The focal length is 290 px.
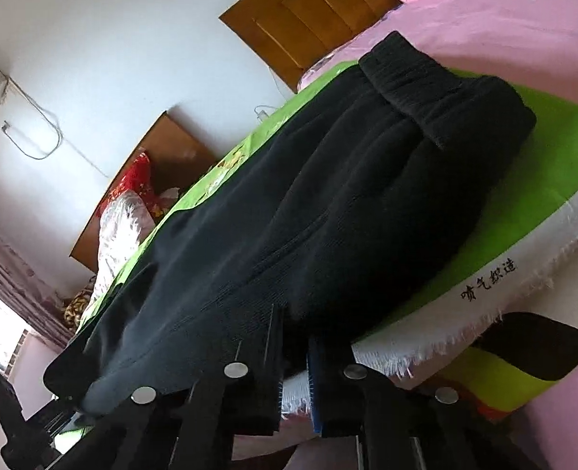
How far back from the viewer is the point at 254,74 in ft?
4.792

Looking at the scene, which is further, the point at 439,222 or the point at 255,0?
the point at 255,0

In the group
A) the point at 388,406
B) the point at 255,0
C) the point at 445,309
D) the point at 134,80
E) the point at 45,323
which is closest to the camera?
the point at 388,406

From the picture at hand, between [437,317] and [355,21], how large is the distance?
154.4cm

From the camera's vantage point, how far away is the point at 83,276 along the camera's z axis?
214.2 centimetres

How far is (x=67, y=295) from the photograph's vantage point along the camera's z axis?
2.120 m

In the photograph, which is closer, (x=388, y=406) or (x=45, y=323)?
(x=388, y=406)

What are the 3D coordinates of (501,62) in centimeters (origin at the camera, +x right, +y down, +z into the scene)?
(29.0, -24.1, 27.2)

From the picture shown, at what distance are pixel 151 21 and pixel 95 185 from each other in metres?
1.166

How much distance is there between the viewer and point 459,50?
1.219 ft

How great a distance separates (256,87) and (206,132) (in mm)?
395

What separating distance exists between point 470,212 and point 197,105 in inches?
68.12

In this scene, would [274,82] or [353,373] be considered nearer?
[353,373]

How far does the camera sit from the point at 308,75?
113.2 centimetres

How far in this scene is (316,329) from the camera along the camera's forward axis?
3.96 inches

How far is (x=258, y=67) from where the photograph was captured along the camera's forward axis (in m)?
1.440

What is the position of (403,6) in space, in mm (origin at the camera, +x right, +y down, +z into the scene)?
(522, -1062, 980)

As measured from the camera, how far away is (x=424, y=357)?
84 millimetres

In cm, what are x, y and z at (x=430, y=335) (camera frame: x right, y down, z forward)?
(4.8, 3.4, 8.7)

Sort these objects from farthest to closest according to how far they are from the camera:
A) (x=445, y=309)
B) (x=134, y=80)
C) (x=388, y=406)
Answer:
(x=134, y=80) → (x=445, y=309) → (x=388, y=406)

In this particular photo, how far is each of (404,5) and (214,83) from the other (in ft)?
3.599

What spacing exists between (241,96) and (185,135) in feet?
1.299

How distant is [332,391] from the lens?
6.8cm
